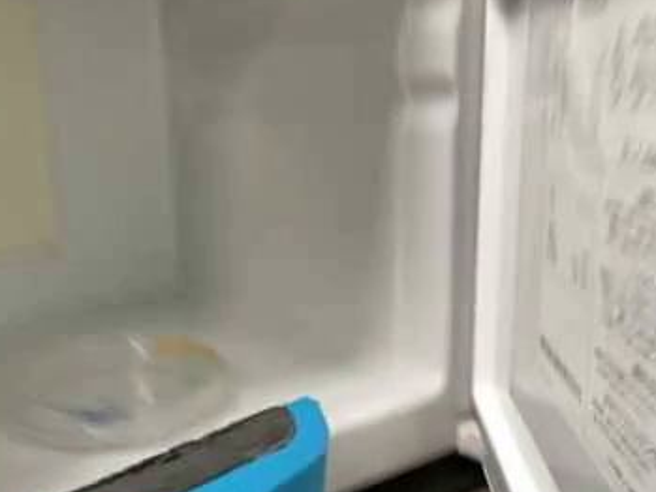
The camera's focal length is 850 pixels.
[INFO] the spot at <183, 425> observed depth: 397 mm
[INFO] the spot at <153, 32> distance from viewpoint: 578 mm
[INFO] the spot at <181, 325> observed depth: 545 mm
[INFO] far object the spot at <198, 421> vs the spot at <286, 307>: the spot at <286, 307>
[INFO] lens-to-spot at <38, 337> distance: 524 mm
